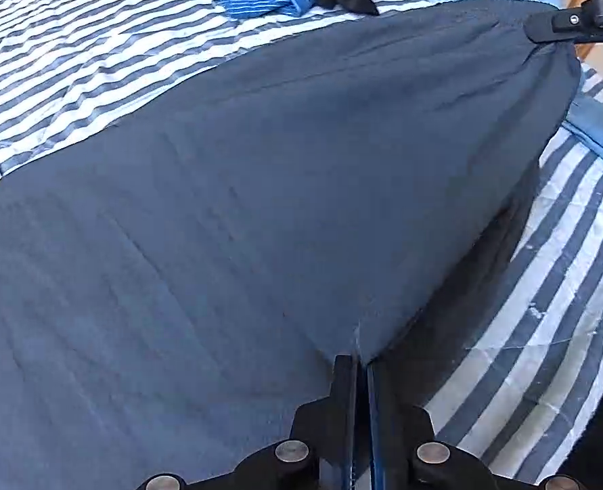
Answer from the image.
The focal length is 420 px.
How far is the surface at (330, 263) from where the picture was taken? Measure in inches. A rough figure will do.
6 inches.
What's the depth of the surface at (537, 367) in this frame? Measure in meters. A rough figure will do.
0.17 meters.
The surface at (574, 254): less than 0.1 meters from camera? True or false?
False.
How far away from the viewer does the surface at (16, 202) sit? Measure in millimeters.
176 millimeters.
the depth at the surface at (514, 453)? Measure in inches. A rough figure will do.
6 inches.
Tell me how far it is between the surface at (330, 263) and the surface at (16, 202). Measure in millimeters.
160 millimeters.
